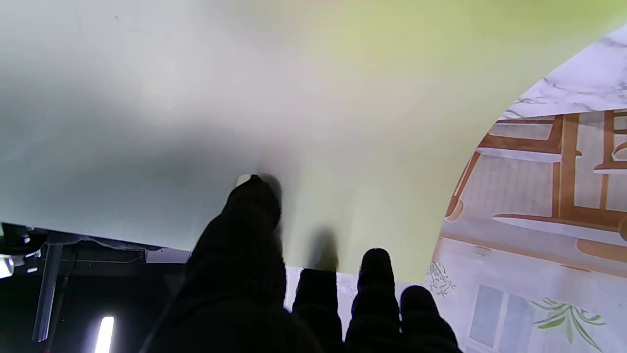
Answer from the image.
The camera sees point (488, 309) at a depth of 17.9 inches.
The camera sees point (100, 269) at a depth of 171.0 inches.
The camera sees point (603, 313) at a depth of 14.4 inches.
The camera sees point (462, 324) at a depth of 18.6 inches.
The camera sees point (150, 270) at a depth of 183.5 inches.
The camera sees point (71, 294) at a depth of 153.4 inches.
